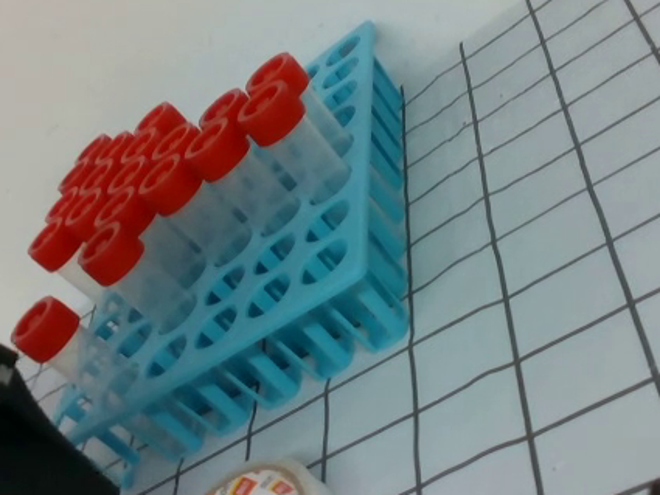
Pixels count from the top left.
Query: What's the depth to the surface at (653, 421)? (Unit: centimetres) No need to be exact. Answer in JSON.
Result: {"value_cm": 29}
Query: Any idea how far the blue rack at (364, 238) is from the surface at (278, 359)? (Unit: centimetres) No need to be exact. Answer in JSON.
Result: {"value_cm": 7}
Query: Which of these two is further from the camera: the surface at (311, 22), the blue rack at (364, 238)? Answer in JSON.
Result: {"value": "surface at (311, 22)"}
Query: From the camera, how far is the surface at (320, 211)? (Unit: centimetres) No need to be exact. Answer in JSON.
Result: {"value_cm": 42}
